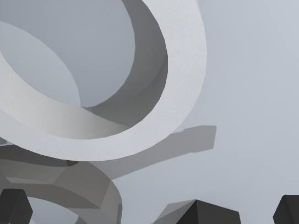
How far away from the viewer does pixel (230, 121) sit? ~16.6 centimeters
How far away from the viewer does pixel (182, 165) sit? ~18.7 centimeters
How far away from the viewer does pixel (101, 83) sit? ~15.4 centimeters
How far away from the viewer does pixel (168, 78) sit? ~12.3 centimeters
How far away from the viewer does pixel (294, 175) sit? ~19.0 centimeters
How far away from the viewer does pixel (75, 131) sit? ~14.8 centimeters
